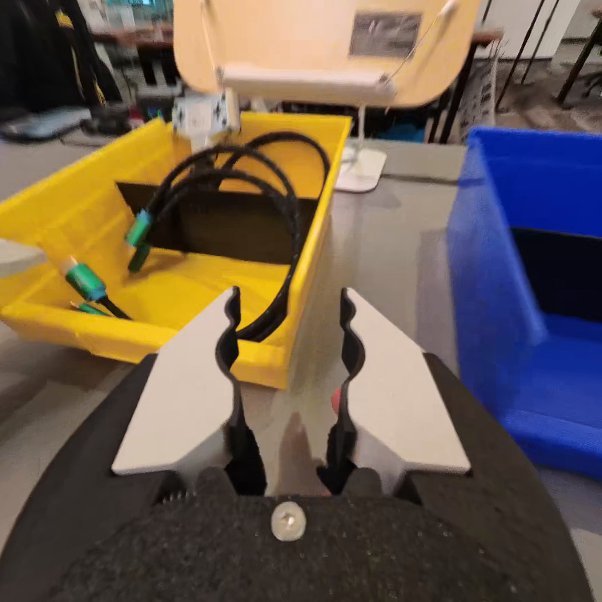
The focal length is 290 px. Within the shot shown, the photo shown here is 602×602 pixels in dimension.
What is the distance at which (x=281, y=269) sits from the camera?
30.8 centimetres

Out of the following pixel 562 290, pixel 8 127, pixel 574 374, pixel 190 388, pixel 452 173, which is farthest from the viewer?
pixel 8 127

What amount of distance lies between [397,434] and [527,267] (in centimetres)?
23.6

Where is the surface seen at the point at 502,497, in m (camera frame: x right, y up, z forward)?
(0.038, -0.038, 0.055)

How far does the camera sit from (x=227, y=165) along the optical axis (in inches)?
13.39

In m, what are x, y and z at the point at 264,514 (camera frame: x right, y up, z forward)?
(-0.006, -0.037, 0.048)

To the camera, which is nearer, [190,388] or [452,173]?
[190,388]

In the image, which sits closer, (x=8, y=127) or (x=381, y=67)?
(x=381, y=67)

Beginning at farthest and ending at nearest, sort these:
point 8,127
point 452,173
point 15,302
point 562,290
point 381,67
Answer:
1. point 8,127
2. point 452,173
3. point 381,67
4. point 562,290
5. point 15,302

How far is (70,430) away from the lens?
18.6cm

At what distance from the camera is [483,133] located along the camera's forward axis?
305 millimetres

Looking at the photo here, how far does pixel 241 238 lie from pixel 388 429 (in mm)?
257

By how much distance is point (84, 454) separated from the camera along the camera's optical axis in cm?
6.1

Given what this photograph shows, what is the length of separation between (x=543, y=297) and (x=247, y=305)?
9.96 inches

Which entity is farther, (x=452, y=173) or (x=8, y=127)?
(x=8, y=127)

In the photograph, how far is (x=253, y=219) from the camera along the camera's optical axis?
0.275 metres

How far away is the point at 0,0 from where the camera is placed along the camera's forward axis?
81.4cm

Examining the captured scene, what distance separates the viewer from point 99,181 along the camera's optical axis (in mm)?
261

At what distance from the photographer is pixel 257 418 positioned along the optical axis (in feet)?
0.637

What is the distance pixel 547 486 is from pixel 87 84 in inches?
62.17

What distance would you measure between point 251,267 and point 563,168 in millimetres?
326

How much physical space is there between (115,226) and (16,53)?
104.8cm

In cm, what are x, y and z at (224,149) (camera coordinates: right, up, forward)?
(-6.7, 12.9, 26.0)
